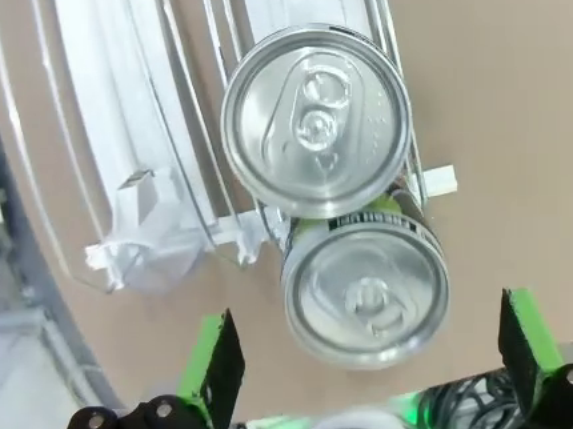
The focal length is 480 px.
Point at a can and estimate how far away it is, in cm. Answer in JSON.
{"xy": [315, 125], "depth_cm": 13.4}
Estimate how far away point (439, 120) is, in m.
0.29
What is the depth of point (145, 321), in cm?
31.3
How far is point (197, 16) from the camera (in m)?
0.26
